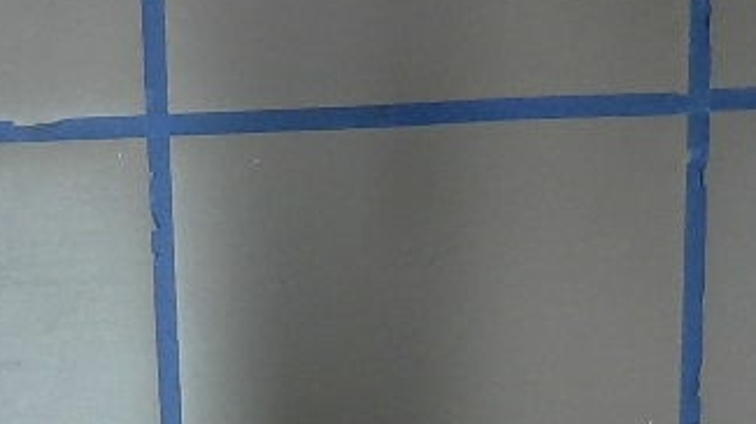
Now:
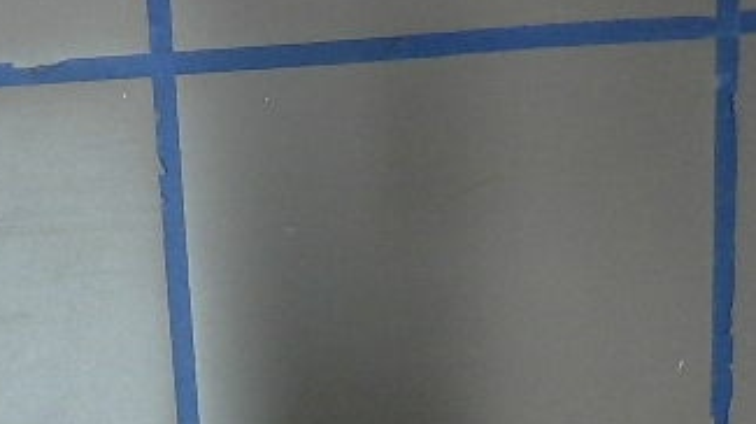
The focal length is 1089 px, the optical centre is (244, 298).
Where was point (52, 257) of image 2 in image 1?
[45, 307]
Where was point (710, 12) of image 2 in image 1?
[683, 90]
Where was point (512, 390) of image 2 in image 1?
out of view
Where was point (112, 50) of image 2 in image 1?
[109, 110]
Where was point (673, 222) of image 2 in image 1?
[644, 288]
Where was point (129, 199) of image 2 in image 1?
[121, 253]
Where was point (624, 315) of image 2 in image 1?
[596, 376]
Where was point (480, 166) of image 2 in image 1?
[460, 230]
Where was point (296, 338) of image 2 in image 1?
[280, 391]
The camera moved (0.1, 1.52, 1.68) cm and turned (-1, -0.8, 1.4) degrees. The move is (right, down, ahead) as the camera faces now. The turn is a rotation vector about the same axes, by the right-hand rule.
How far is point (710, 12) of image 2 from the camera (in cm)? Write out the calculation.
Match in image 1: (683, 90)
Lens distortion: small
Corrected for the turn = (683, 90) rotated by (1, 0.8, -1.4) degrees = (697, 58)
Disparity in y = 58 - 12 = 46 px
Pixels from centre = 58 - 298 = -240 px
Depth = (focal length * move down - pixels from centre * move ahead) / disparity = (1089 * 1.52 - (-240) * 1.68) / 46 = (1655.28 - (-403.2)) / 46 = 2058.48 / 46 = 44.7 cm
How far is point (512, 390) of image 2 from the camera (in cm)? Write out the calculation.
Match in image 1: out of view, so can't triangulate
Estimated depth ~ 48.4 cm
